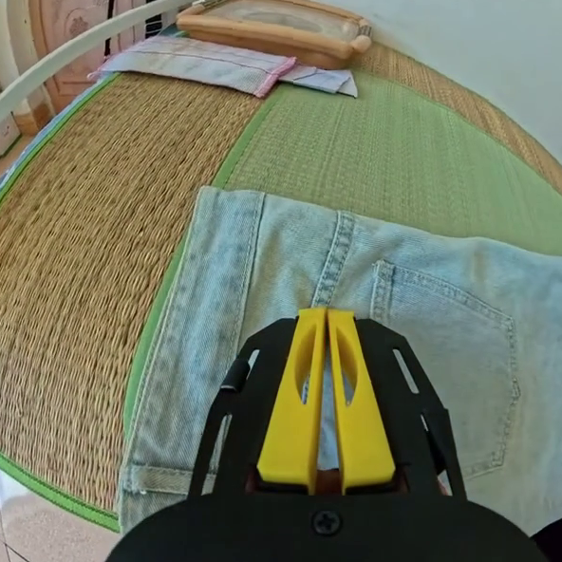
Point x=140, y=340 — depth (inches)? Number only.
7.5
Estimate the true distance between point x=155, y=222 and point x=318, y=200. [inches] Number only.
6.4
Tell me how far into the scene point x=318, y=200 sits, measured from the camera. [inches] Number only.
10.9
